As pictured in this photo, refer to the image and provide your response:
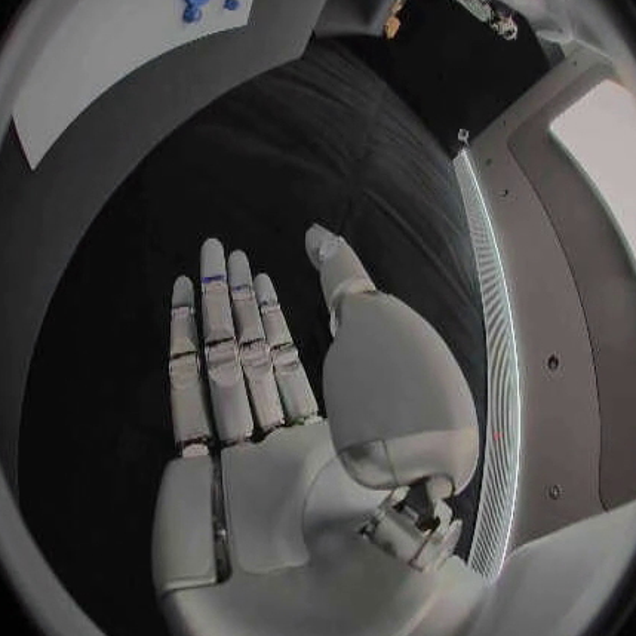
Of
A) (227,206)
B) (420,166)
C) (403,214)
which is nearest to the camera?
(227,206)

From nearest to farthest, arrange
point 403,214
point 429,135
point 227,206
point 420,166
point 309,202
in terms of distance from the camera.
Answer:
point 227,206 < point 309,202 < point 403,214 < point 420,166 < point 429,135

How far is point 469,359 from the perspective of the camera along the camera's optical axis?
1008mm

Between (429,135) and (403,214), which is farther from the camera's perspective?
(429,135)

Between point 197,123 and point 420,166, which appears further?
point 420,166

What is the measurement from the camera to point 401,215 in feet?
3.334

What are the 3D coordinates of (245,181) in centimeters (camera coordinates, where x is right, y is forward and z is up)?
(-26.9, 63.6, 39.7)

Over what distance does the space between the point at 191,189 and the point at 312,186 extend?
1.552 feet

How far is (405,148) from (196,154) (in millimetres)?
1558

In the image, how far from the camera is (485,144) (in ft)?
5.060

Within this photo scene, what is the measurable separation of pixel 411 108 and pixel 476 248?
1.751 meters

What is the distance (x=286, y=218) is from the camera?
0.679 metres

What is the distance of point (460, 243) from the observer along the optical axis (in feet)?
4.497

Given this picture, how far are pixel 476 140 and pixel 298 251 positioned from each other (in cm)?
294.6

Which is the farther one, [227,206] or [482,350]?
[482,350]

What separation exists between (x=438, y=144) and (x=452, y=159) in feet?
1.313

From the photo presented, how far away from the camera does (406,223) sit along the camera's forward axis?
102.6 centimetres

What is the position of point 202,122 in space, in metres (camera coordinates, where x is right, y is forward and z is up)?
(-0.499, 0.600, 0.655)

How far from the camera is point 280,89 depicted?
84.5 centimetres

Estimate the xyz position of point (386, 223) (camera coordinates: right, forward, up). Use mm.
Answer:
(346, 929, 385)

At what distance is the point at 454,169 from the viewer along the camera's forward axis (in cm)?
202.1

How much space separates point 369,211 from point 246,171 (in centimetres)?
58.1

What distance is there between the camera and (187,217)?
519 millimetres
